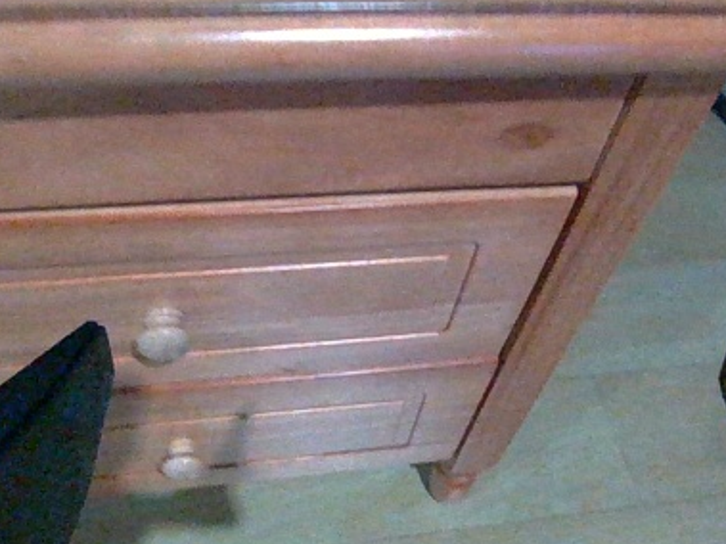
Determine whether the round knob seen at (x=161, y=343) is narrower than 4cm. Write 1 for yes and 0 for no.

1

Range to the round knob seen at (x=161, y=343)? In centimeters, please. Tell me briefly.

From the viewpoint of this photo, the round knob seen at (x=161, y=343) is 35.4cm away.

